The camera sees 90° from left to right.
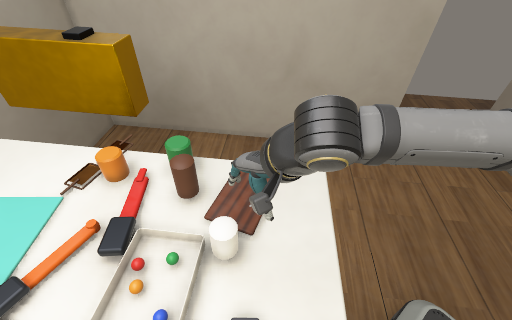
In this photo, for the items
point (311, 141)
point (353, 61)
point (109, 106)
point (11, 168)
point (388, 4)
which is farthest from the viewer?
point (353, 61)

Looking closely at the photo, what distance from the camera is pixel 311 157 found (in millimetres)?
239

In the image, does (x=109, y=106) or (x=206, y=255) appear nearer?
(x=206, y=255)

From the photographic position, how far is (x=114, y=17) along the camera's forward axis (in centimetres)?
162.7

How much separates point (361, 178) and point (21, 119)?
2.093 meters

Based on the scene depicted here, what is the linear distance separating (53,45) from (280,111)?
1.400m

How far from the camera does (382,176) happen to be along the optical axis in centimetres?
181.2

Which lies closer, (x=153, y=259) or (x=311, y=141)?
(x=311, y=141)

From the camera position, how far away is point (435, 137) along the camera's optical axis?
0.750 feet

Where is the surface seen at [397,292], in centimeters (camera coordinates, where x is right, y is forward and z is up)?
(67.7, 122.0, -63.4)

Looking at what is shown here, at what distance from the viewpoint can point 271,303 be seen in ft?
1.591

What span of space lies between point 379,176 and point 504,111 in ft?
5.593

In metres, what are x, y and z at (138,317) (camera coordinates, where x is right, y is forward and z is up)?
(-0.211, 0.459, -0.283)

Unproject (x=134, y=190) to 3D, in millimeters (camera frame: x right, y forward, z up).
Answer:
(-315, 662, -79)

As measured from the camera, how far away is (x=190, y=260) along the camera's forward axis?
54.1 cm

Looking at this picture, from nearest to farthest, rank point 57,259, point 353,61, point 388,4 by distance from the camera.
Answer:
point 57,259 < point 388,4 < point 353,61

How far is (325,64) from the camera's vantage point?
167.9 centimetres

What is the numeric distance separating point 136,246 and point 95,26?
1.739 m

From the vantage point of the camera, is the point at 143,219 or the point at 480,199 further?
the point at 480,199

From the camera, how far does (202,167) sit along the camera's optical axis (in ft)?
2.493

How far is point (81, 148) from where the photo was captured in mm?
810

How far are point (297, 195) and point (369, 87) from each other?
138.6cm

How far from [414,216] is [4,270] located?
1810mm
